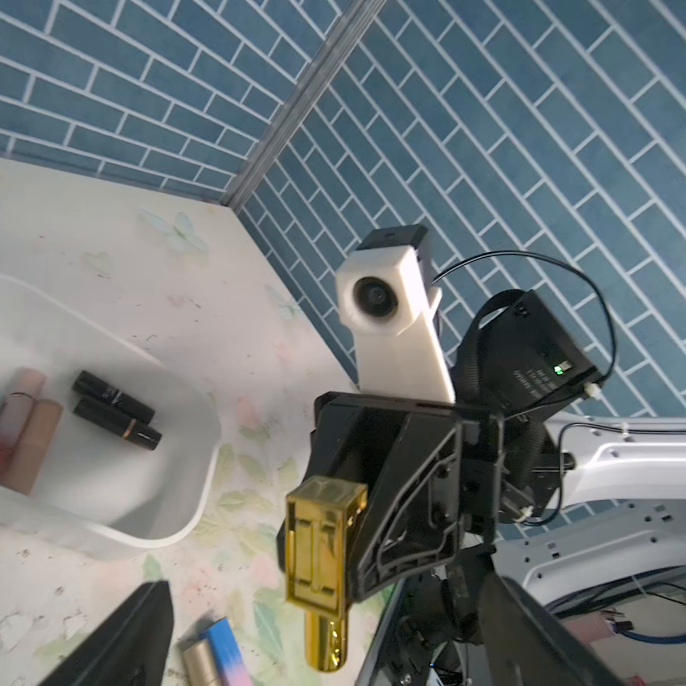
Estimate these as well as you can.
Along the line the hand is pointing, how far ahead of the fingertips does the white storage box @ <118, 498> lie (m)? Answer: 0.194 m
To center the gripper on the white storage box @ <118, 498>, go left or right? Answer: left
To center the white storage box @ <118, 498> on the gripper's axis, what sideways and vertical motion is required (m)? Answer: left: 0.183 m; down: 0.163 m
